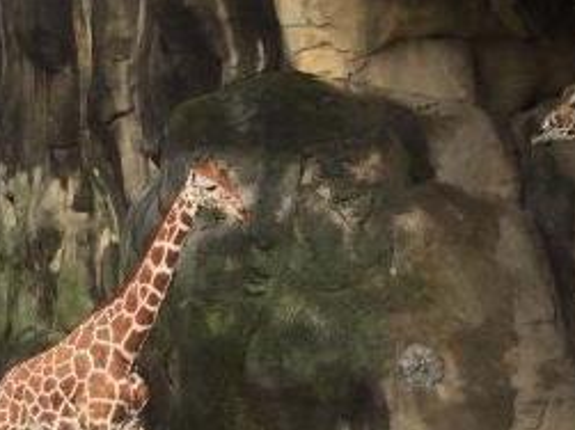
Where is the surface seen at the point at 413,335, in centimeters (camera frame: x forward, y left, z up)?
(1113, -79, -75)

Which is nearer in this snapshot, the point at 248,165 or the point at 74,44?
the point at 248,165

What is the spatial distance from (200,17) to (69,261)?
22.0 feet

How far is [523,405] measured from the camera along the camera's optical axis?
37.2 feet

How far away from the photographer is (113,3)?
16.9 metres

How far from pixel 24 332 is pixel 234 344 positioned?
925cm

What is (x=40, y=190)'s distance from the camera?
2011cm

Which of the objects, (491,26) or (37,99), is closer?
(491,26)

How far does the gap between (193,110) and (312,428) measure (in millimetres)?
2619

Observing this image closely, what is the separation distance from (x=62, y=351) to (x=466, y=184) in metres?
2.94

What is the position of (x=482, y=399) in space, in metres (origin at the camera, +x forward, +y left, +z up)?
(11.22, -1.23, -1.16)

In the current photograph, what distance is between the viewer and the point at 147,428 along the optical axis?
41.4 feet

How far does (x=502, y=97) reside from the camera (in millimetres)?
12897

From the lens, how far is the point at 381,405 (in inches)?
433

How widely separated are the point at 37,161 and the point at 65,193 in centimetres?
71

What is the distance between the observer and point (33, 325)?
20.2 metres

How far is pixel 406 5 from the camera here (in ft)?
41.2

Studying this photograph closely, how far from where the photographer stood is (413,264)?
11417 mm

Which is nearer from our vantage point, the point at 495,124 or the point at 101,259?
the point at 495,124

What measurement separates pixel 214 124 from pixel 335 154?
1.01 m

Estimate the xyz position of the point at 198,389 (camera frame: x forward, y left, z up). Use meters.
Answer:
(11.74, 0.59, -1.15)
